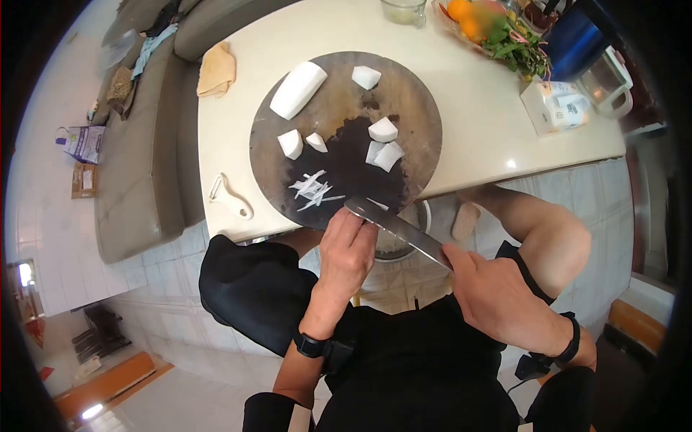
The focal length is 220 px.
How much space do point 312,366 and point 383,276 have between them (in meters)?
0.558

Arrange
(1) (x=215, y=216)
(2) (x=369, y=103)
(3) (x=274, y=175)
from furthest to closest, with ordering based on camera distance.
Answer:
1. (1) (x=215, y=216)
2. (3) (x=274, y=175)
3. (2) (x=369, y=103)

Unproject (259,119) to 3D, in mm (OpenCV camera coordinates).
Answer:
(-147, -188, 333)

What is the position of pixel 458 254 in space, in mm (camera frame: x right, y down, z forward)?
(120, 29, 212)

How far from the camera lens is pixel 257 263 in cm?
31.6

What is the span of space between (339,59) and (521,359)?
1.742ft

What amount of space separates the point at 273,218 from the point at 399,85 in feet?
1.013

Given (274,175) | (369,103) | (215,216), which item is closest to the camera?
(369,103)

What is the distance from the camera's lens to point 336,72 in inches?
11.91

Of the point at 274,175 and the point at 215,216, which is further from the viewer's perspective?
the point at 215,216

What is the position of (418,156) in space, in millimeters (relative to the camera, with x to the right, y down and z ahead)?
(104, -100, 290)

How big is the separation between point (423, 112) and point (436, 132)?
3.7 cm

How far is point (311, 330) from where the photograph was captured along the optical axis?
298 millimetres

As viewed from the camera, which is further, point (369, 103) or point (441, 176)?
point (441, 176)

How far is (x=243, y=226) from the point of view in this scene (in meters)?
0.388

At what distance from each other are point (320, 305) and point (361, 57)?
40.1 centimetres

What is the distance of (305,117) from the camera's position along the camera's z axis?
0.317m

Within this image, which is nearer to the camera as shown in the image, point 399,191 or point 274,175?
point 399,191

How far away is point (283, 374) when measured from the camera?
0.957 feet

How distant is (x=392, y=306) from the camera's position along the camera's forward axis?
32.26 inches

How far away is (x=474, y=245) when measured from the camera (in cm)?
75.0

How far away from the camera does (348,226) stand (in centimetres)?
26.6

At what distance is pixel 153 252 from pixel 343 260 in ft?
5.397
